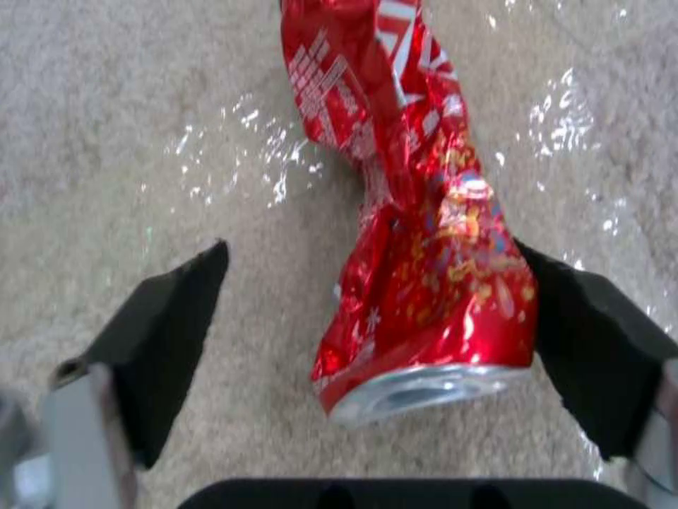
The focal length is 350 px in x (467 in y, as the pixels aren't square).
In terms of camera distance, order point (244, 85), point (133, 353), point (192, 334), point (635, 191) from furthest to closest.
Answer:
point (244, 85) > point (635, 191) > point (192, 334) > point (133, 353)

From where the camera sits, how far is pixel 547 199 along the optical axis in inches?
4.75

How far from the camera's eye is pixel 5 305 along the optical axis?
0.146m

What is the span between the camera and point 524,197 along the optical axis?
12.2 cm

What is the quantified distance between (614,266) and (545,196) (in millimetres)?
27

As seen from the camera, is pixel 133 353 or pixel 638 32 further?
pixel 638 32

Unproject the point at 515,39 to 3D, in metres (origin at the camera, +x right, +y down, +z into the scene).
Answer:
(0.067, -0.062, 0.131)

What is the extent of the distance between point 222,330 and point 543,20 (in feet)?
0.497

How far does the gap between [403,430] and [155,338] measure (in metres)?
0.080

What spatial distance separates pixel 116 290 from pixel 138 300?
0.069 meters

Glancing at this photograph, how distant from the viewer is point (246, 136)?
144 mm

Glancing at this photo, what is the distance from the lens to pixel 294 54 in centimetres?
10.6

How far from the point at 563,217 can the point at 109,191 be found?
0.181 meters

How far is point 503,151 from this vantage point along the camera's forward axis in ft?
0.413

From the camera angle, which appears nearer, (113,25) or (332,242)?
(332,242)

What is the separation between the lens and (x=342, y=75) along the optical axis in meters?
0.099

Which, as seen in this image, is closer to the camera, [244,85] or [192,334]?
[192,334]

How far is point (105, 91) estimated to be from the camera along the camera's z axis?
158 millimetres

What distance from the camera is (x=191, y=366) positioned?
0.311 feet

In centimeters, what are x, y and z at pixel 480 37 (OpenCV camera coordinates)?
(5.5, -6.4, 13.4)

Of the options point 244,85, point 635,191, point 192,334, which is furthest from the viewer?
point 244,85

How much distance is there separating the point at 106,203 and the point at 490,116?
16.0 centimetres

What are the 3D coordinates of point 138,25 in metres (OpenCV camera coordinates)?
(-0.095, -0.081, 0.161)
